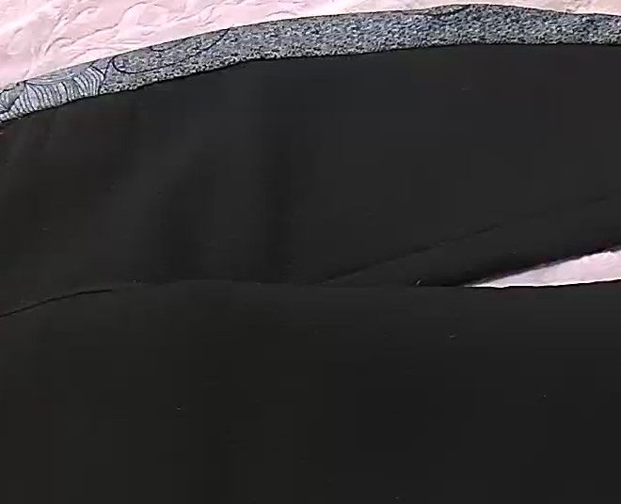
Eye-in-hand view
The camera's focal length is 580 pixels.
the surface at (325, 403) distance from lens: 19.8 cm.
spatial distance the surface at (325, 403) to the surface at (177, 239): 10.9 cm.
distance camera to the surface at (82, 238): 27.1 cm.
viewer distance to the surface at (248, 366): 20.1 cm.
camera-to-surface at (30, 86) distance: 33.6 cm.
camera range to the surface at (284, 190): 26.3 cm.
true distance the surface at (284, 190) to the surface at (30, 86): 20.1 cm.
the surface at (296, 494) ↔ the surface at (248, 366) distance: 4.8 cm.
